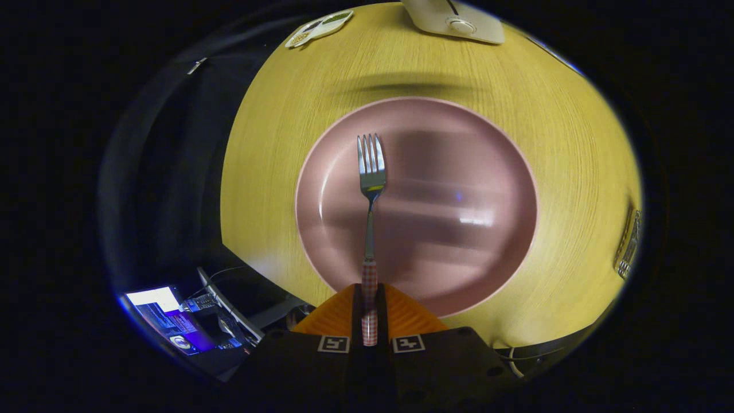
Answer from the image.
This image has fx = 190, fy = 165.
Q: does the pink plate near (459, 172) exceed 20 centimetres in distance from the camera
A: No.
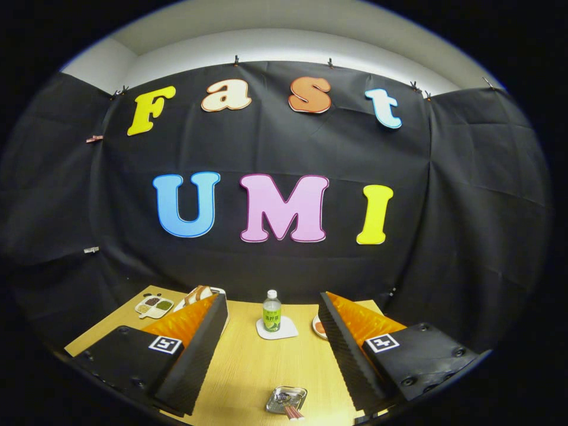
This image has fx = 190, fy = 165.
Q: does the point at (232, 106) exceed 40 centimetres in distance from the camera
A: Yes.
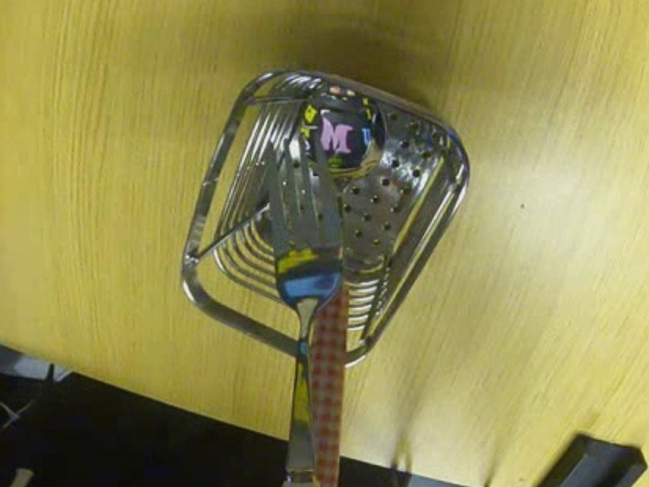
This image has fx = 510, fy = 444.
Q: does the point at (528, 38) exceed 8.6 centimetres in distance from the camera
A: Yes.
